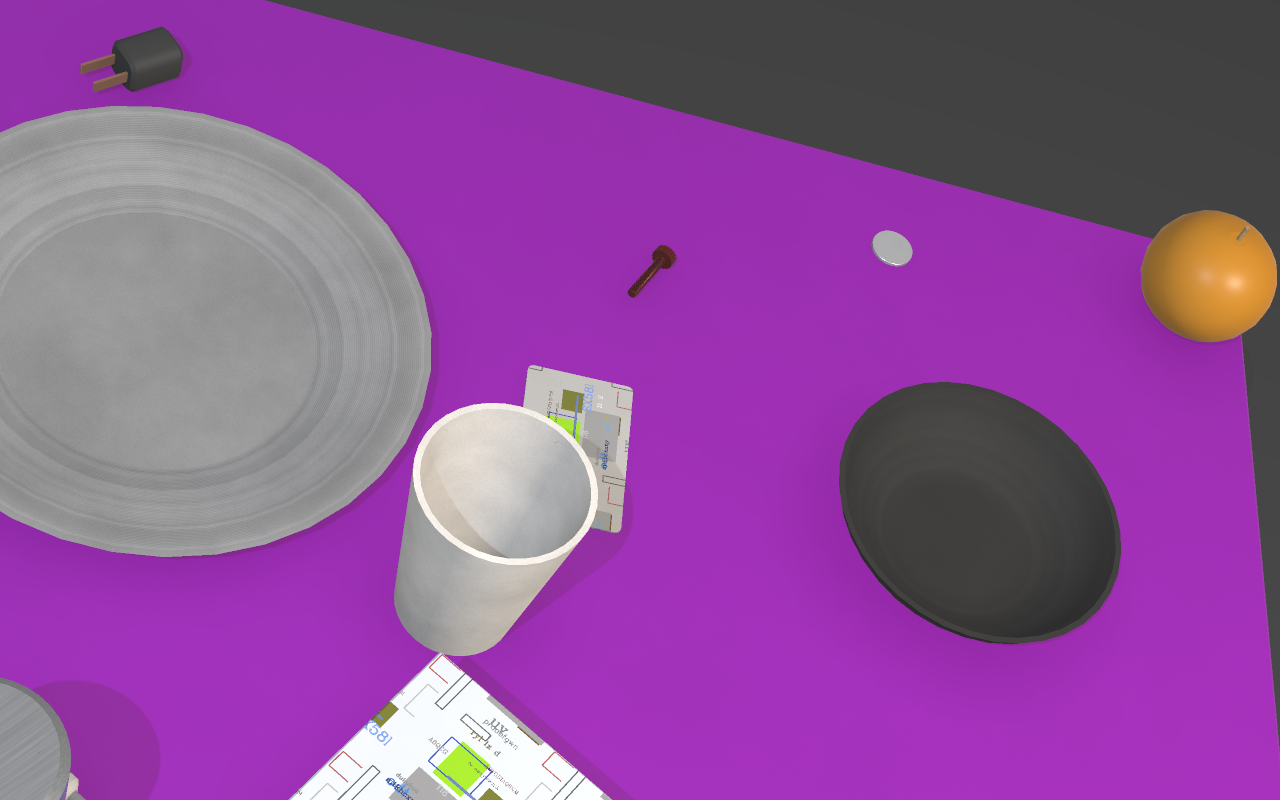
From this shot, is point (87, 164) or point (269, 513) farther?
point (87, 164)

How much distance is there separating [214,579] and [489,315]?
0.207m

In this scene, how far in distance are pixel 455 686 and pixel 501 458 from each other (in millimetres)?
108

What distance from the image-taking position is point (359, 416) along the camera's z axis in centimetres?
102.3

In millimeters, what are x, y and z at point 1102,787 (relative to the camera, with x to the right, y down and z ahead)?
(219, 183, 1040)

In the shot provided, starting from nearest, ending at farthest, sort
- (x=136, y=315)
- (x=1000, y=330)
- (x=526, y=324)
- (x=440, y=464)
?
(x=440, y=464)
(x=136, y=315)
(x=526, y=324)
(x=1000, y=330)

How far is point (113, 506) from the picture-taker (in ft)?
3.155

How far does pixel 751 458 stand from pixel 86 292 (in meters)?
0.330

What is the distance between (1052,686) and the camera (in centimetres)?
106.4

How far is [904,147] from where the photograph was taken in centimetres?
225.8

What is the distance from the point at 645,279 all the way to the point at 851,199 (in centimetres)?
14.9

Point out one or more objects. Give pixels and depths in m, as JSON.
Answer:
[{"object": "plug", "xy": [139, 61], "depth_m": 1.094}, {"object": "bolt", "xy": [660, 261], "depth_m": 1.134}]

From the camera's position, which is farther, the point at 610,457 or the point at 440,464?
the point at 610,457

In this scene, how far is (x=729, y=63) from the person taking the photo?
2.255m

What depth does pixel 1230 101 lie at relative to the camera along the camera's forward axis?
2443 mm

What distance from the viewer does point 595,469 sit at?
105.9cm

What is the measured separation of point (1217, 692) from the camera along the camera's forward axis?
42.91 inches

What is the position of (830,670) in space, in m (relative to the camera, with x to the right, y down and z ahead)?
(0.090, 0.127, 1.034)
